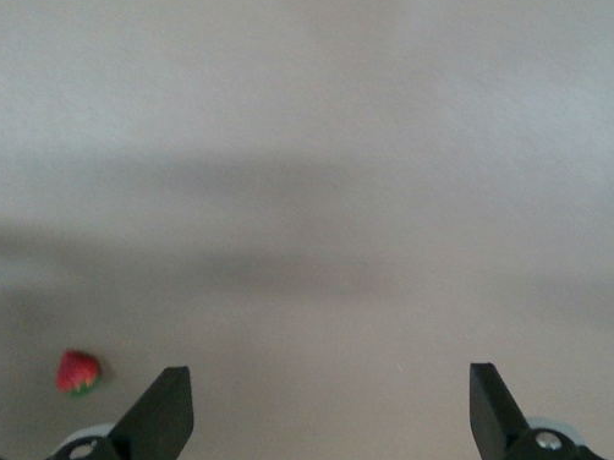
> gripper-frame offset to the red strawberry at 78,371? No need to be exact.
left 23 centimeters; down 12 centimeters; forward 23 centimeters
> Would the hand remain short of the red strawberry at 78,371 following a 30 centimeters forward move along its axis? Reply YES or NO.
NO
